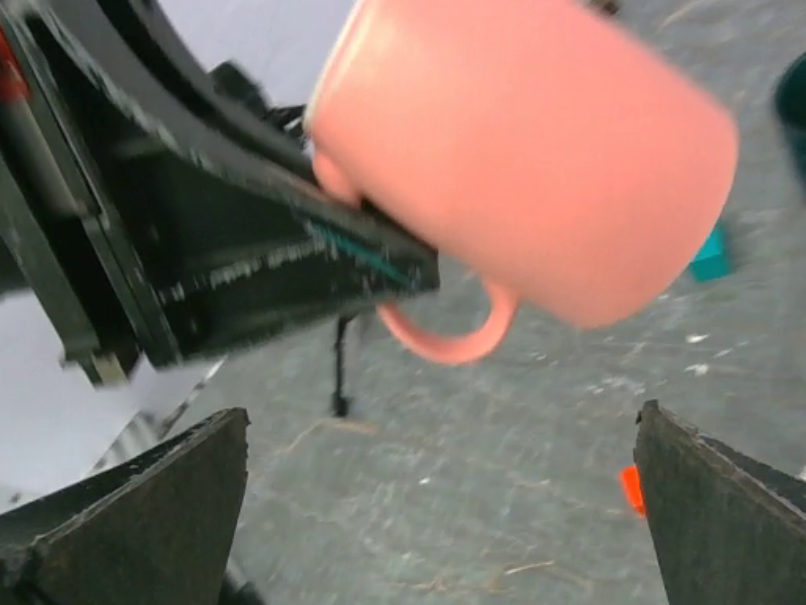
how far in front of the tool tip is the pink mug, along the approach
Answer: 2.5 in
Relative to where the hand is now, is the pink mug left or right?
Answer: Right
